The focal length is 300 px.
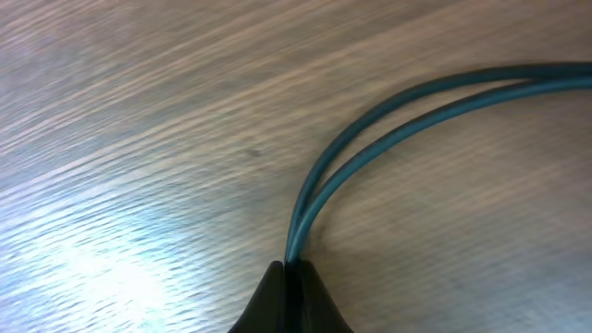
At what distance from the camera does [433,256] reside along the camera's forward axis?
0.10 metres

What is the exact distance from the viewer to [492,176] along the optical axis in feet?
0.31

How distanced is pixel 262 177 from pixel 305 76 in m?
0.04

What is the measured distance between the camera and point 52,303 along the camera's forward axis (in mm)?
110

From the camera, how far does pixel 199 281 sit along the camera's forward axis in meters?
0.10

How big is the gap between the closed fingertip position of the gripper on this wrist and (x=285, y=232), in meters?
0.01

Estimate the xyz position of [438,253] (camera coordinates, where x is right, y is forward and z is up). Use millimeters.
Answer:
(46, 94, -28)

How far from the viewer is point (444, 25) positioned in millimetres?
102

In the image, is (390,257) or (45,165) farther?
(45,165)

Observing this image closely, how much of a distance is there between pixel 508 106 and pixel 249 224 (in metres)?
0.09

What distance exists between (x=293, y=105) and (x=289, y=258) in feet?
0.17

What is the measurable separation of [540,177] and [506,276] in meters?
0.03

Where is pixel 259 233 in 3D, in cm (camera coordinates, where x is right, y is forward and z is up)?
(-1.1, 10.3, -2.3)

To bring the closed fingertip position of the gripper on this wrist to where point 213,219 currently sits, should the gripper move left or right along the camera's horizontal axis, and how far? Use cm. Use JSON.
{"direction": "left", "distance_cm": 2.8}

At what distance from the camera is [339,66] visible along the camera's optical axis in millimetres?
105

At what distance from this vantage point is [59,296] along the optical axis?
11.0cm

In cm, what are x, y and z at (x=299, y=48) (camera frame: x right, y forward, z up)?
(0.2, 10.8, 4.2)

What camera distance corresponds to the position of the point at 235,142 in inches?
4.25

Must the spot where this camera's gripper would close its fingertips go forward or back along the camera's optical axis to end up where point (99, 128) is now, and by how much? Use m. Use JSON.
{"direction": "forward", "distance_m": 0.021}

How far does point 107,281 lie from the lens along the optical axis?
0.11 m

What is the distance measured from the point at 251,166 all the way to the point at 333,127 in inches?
1.25

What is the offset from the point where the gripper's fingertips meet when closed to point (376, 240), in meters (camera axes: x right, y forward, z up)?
(0.027, 0.003, 0.010)

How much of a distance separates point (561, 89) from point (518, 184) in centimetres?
3.3

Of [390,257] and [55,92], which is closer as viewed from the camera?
[390,257]
